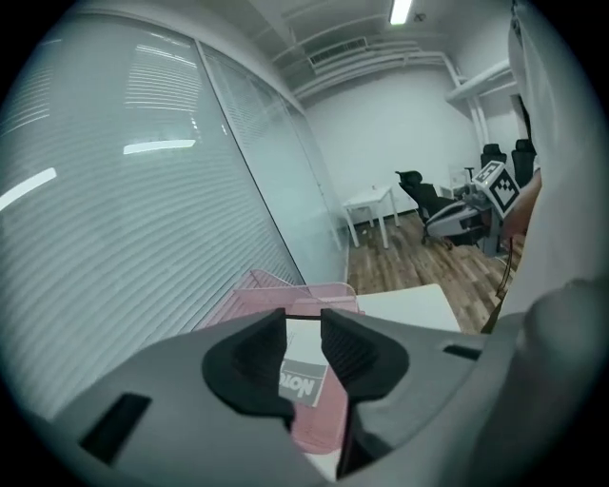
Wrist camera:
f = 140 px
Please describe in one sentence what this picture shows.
A wide-angle view from a gripper shows a pink basket on a white surface beside glass panels with blinds, in a room with a wooden-patterned floor, black office chairs and a white table.
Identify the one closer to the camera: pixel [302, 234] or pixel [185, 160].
pixel [185, 160]
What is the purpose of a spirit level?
A spirit level is used to check whether a surface is perfectly horizontal or vertical.
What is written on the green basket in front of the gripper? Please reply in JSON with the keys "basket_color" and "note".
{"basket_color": "pink", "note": "The basket in front of the gripper is pink, not green; some lettering is visible on a grey and white item in it, but it cannot be read with certainty."}
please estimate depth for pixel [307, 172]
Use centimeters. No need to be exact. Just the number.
136
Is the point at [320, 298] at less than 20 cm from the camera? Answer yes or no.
No
